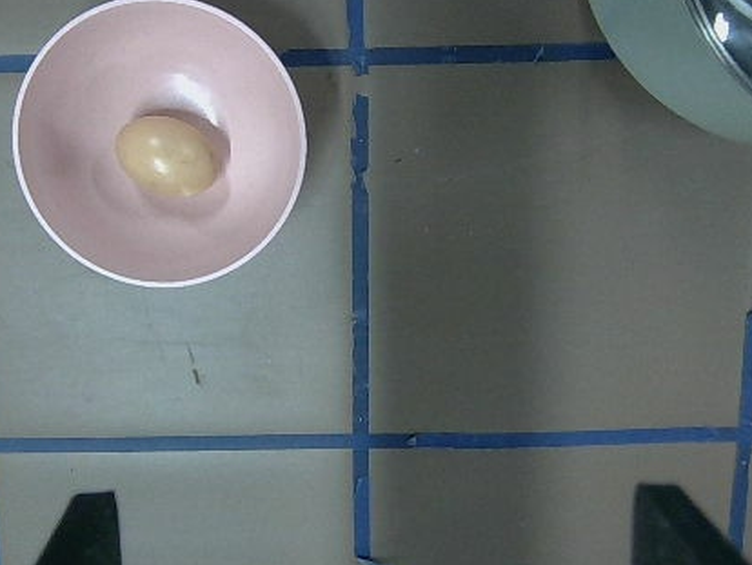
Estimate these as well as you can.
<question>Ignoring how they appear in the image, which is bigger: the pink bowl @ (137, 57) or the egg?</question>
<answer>pink bowl</answer>
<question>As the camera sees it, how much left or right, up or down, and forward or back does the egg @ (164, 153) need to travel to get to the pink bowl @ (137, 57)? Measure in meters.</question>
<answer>left by 0.017 / up by 0.055 / forward by 0.013</answer>
